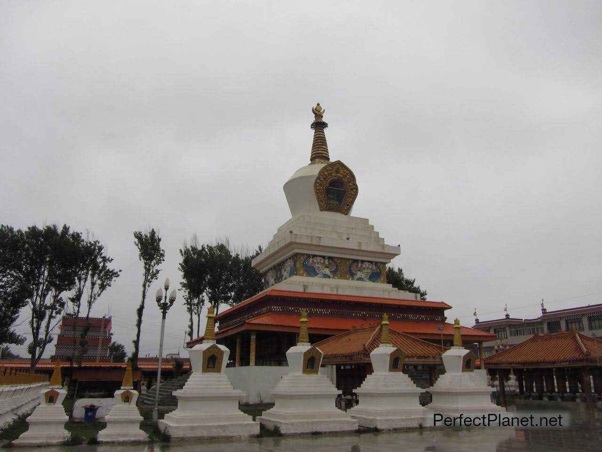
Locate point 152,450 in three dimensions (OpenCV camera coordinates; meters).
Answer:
(-3.04, 4.59, 9.59)

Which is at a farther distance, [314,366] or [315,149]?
[315,149]

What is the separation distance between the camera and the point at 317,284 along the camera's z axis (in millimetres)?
23359

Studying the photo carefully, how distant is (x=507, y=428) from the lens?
12.7 metres

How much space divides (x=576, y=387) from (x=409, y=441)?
10.5m

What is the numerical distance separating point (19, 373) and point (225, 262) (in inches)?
823

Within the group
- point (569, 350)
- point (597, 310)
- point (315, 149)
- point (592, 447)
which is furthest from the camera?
point (597, 310)

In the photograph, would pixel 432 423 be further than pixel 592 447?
Yes

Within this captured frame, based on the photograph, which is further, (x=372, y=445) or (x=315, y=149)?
(x=315, y=149)

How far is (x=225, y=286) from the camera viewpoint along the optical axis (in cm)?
3806

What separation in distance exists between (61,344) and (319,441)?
5304 cm

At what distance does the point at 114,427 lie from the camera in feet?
35.9

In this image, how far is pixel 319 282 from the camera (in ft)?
78.7

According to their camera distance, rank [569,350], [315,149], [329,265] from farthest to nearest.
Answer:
[315,149] > [329,265] > [569,350]

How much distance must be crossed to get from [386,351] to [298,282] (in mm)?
10200

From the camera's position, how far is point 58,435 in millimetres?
10477

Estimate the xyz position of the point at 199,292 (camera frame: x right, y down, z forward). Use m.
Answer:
(-8.05, 5.25, 37.25)

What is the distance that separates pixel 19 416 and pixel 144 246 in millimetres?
18018

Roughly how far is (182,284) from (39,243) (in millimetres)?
11553

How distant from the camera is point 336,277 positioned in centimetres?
2478

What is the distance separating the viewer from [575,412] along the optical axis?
16.1m

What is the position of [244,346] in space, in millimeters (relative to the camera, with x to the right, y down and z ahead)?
(-2897, 6194, 24172)

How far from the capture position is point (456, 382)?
1380cm
